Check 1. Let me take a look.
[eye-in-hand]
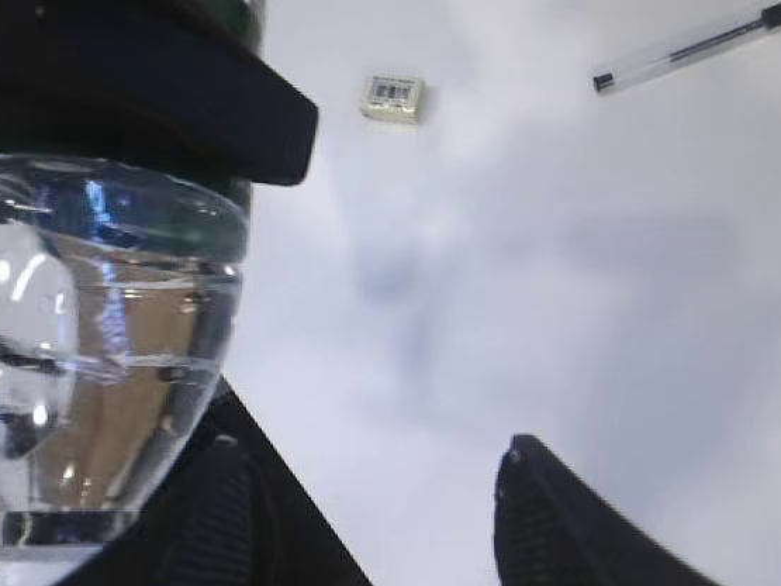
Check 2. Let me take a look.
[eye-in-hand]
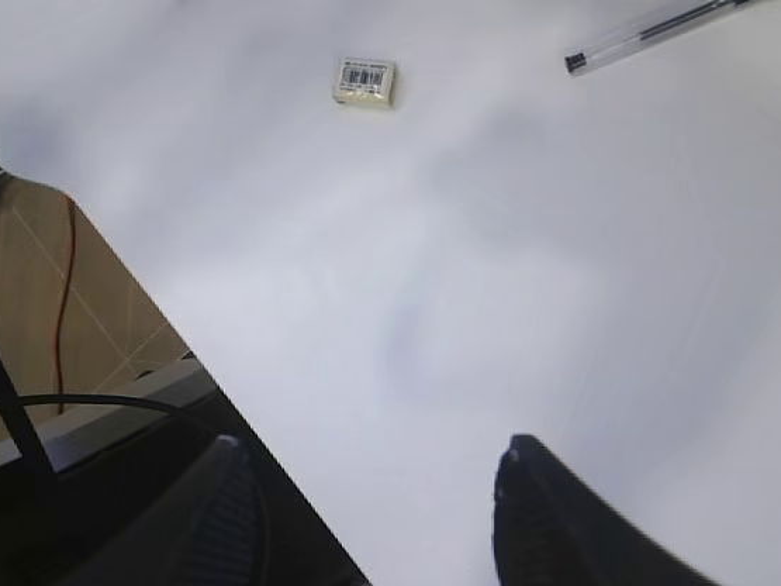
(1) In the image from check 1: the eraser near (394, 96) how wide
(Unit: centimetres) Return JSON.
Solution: {"answer_cm": 2.5}
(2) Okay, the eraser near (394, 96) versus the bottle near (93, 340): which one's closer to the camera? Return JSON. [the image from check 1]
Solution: {"answer": "bottle"}
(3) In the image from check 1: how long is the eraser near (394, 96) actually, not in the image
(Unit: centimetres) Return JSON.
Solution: {"answer_cm": 3.5}
